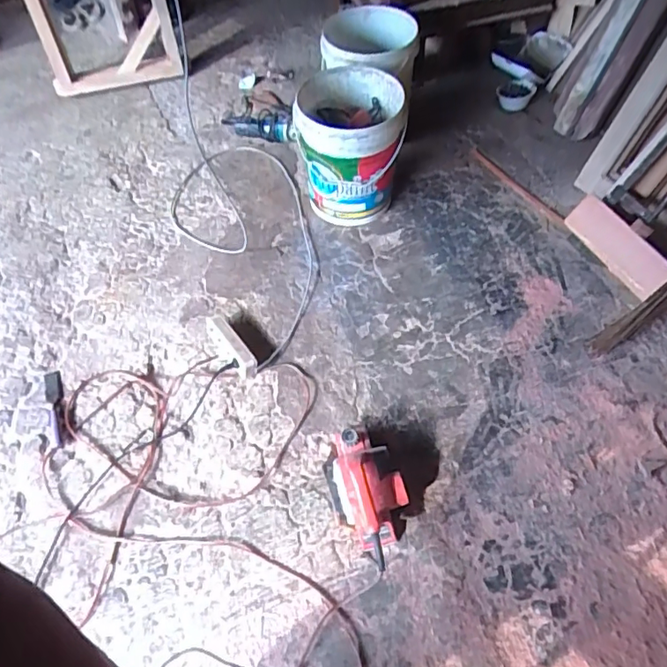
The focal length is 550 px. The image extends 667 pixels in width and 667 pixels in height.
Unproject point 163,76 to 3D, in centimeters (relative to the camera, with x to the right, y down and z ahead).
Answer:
(-65.8, -99.6, 212.8)

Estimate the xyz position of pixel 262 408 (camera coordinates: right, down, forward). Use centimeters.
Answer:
(-18.0, 18.9, 138.8)

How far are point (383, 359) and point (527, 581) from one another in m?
0.606

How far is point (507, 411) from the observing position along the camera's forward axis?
1.356 m

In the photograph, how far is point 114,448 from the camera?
134.8 centimetres

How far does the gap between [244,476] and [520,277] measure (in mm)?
947

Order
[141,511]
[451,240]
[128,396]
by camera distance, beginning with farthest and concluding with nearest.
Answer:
[451,240]
[128,396]
[141,511]

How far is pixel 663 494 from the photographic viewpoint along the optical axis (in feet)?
4.011

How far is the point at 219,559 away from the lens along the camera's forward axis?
1192mm

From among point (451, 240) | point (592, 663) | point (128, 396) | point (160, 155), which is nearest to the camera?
point (592, 663)

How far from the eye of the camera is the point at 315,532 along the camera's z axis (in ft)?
3.976

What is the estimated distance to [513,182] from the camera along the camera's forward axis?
183.9 cm

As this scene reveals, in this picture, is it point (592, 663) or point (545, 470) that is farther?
point (545, 470)

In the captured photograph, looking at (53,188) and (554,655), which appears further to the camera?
(53,188)

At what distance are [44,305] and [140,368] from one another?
39.3 cm

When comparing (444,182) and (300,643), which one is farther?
(444,182)

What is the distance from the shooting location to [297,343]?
148.8 cm

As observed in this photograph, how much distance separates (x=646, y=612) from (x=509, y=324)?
720 millimetres

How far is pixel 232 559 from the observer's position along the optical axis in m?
1.190

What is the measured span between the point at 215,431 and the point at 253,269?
0.507 m

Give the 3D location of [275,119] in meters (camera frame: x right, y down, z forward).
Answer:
(-0.207, -0.760, 1.953)

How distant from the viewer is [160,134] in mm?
1996

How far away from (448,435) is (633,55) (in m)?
1.401
